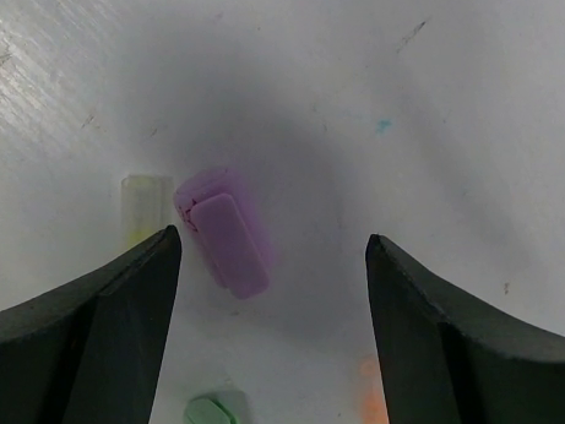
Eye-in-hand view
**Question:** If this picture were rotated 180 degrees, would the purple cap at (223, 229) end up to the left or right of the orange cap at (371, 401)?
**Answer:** right

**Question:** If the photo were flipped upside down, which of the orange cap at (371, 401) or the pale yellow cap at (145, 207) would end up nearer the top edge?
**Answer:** the orange cap

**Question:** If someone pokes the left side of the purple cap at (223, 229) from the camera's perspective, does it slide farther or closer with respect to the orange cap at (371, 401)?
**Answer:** closer

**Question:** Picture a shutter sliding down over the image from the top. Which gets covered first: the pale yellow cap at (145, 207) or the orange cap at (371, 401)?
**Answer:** the pale yellow cap

